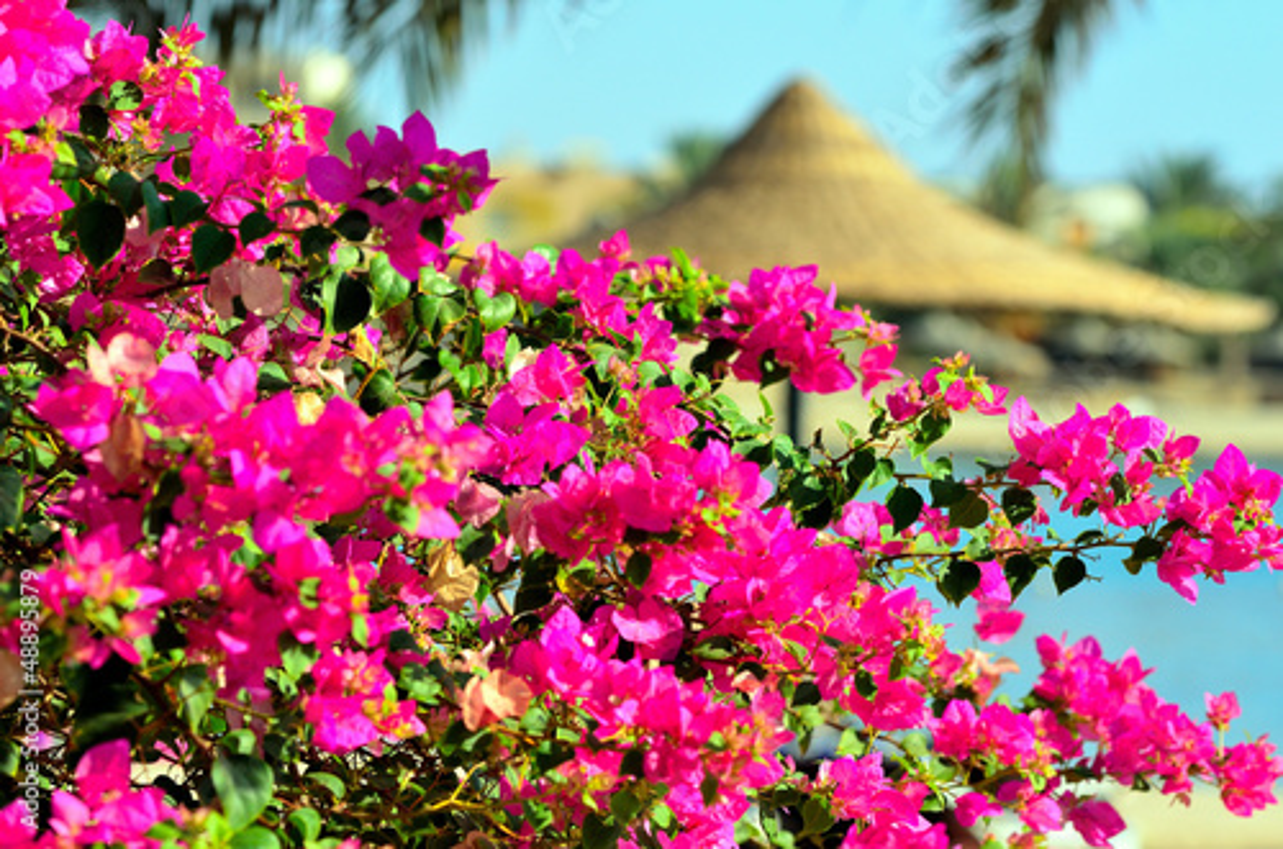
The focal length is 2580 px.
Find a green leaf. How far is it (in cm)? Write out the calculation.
Position in the image: (242, 788)
Edges: (237, 755), (247, 824)
Span in the image = sqrt((247 - 237)**2 + (824 - 755)**2) = 70 px
Real span ~ 4.5 cm
Depth = focal length * real span / span in the image = 2580 * 4.5 / 70 = 165.9 cm
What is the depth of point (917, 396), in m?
1.819
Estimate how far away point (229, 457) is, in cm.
164.6
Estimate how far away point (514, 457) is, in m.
1.742
